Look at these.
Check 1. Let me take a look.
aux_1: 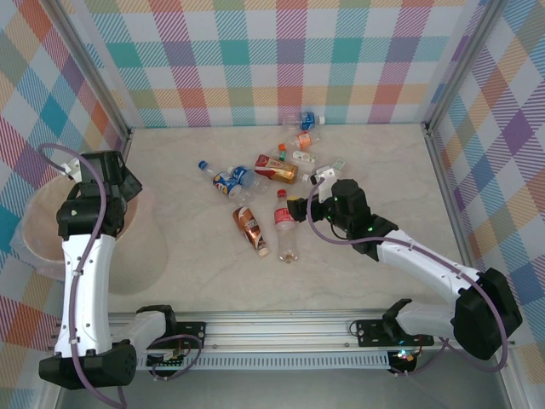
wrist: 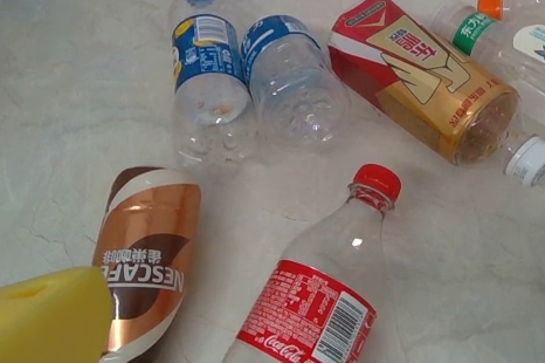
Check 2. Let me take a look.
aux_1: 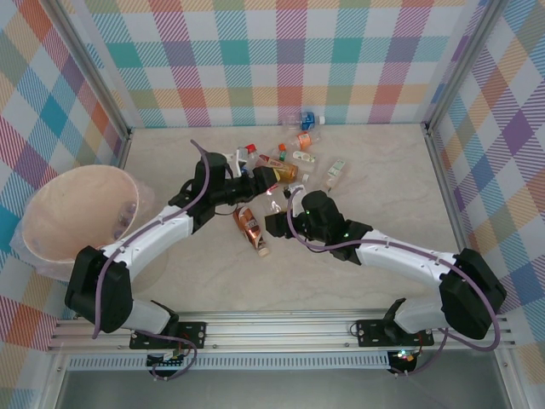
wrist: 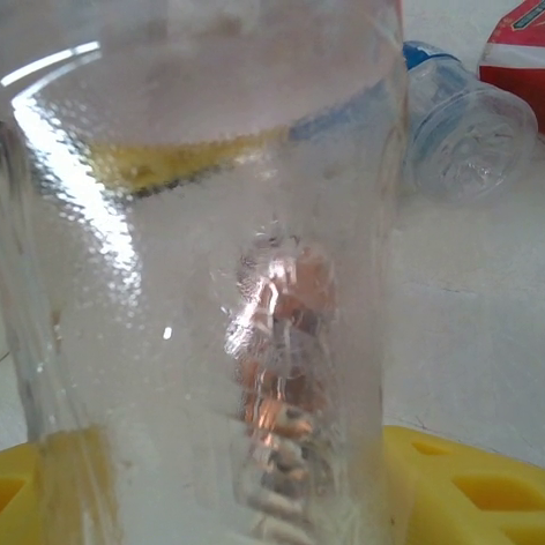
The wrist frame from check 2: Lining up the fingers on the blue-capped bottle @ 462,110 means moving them 4.6 inches right and 1.9 inches up.
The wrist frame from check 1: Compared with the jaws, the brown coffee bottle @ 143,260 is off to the left.
